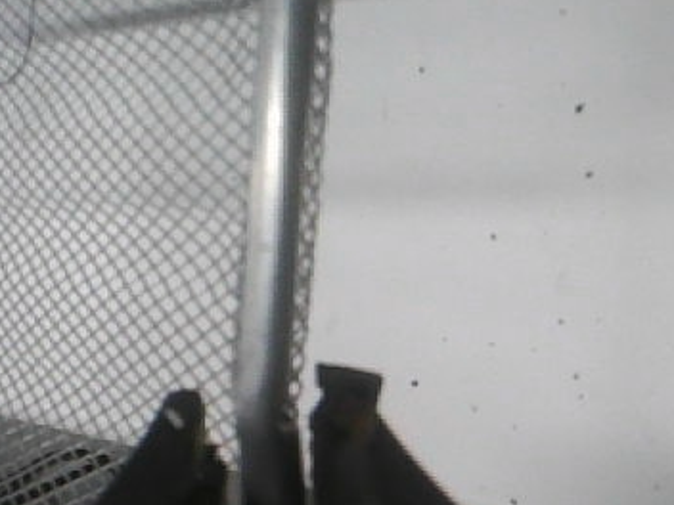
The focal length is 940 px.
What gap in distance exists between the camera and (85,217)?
0.982 ft

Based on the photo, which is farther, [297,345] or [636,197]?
[636,197]

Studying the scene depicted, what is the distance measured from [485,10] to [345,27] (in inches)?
1.56

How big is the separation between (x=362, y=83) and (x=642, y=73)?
0.227ft

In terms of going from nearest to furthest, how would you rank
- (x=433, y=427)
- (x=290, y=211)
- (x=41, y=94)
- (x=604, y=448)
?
(x=290, y=211), (x=604, y=448), (x=433, y=427), (x=41, y=94)

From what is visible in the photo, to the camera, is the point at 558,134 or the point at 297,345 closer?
the point at 297,345

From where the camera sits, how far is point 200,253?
26.8cm

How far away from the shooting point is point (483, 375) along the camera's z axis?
0.703ft

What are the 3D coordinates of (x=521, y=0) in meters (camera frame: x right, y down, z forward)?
(0.042, -0.058, 0.218)

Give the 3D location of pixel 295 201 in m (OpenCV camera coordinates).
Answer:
(-0.004, -0.005, 0.091)

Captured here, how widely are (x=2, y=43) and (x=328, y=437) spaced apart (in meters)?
0.281

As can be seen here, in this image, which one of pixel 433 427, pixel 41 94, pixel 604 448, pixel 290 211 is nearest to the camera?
pixel 290 211

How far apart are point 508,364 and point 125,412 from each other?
123mm

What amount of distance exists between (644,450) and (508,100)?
7.9cm

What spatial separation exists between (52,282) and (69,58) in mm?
77

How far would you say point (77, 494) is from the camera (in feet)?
0.594

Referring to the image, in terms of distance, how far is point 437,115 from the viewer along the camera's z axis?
22.8 centimetres

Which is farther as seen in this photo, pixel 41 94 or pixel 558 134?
pixel 41 94

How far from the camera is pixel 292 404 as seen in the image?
0.308 feet

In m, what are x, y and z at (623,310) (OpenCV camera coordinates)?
(0.057, 0.012, 0.199)

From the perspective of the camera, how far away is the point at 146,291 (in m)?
0.278

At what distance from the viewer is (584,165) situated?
0.206 m

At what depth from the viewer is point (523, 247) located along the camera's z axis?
212 mm
